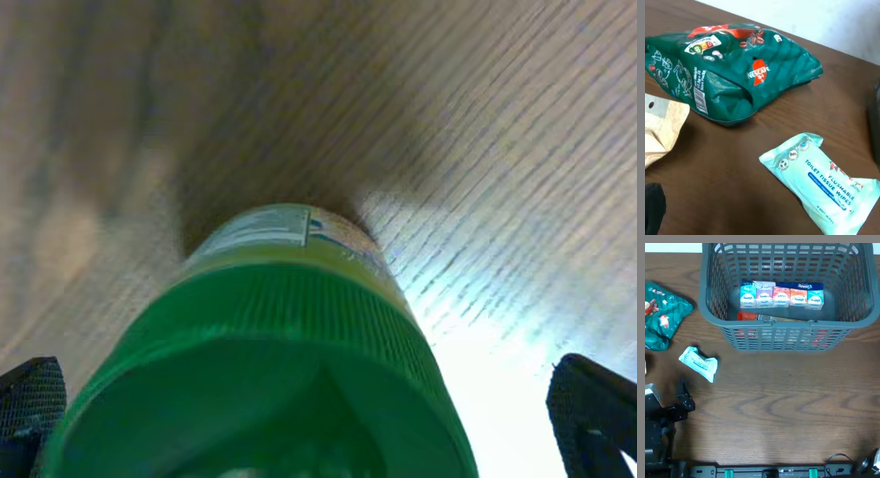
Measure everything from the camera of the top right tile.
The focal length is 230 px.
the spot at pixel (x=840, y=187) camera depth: 21.8 cm
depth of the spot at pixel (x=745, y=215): 22.8 cm
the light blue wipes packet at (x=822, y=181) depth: 22.4 cm
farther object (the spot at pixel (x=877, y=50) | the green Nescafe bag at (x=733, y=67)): the spot at pixel (x=877, y=50)
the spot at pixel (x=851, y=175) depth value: 29.6 cm
